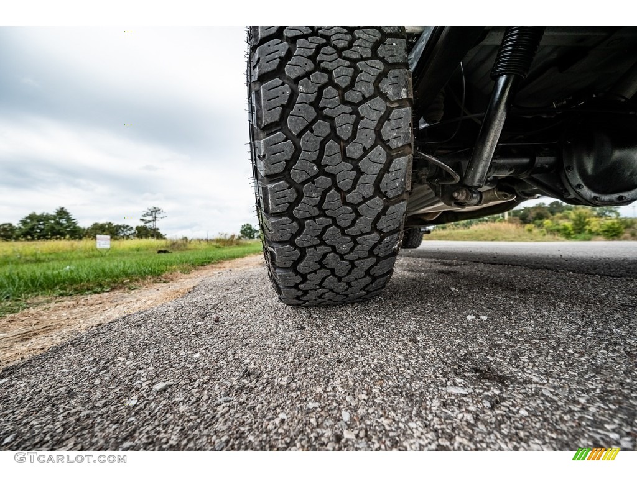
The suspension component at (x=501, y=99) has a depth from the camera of 0.596 m.
